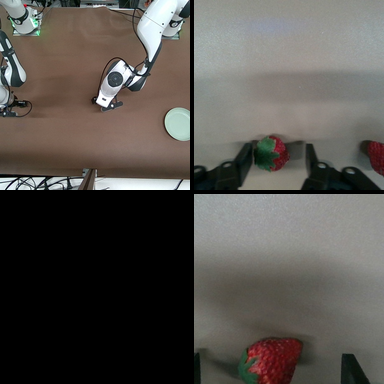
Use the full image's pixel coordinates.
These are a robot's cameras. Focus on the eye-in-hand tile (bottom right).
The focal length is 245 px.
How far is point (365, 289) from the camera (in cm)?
15.6
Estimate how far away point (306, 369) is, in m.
0.160
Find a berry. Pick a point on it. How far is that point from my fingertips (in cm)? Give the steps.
Where the fingertips would meet: pixel (271, 359), depth ≈ 16.4 cm
Berry: pixel (270, 364), depth ≈ 13.7 cm
Ahead = object depth - fingertip depth = 13.7 - 16.4 = -2.7 cm
Right of the fingertips ≈ 0.1 cm
Down from the fingertips ≈ -0.7 cm
Distance = √(ahead² + right² + down²) = √((-2.7)² + 0.1² + (-0.7)²) = 2.8 cm
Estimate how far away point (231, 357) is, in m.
0.152
